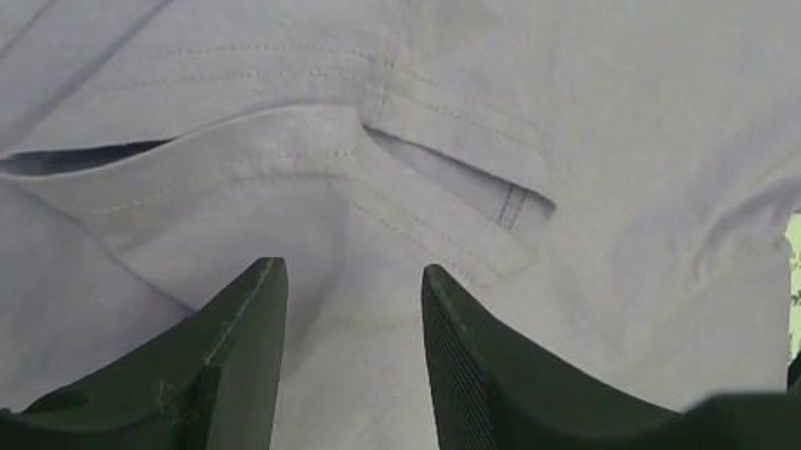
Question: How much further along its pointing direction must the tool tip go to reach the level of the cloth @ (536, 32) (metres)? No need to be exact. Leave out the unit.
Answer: 0.09

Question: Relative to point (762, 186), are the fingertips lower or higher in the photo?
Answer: lower

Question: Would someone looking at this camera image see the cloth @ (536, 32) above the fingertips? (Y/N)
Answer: Y

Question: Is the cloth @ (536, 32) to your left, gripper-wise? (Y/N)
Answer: N

